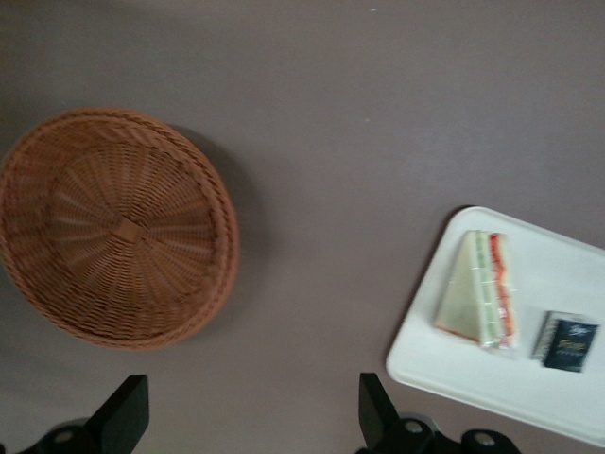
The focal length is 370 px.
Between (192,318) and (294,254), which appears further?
(294,254)

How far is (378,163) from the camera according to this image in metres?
0.46

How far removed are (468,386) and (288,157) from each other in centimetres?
40.6

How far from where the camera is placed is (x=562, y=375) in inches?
20.12

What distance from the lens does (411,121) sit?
1.452 ft

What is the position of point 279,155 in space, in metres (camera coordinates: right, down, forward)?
(-0.032, -0.094, 0.455)

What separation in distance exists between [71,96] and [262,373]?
17.26 inches

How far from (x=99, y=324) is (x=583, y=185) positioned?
2.097 feet

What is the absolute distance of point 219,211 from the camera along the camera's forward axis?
414 mm

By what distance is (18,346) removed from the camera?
525 millimetres

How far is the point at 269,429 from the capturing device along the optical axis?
547 mm

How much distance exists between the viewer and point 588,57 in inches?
16.60

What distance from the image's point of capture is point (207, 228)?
46.3cm

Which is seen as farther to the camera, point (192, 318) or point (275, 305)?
point (275, 305)

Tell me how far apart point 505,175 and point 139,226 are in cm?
46.5

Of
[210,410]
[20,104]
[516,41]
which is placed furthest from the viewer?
[210,410]

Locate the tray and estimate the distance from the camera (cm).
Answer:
(557,377), 51.2 cm

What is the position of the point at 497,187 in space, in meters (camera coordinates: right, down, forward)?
(0.242, -0.055, 0.458)
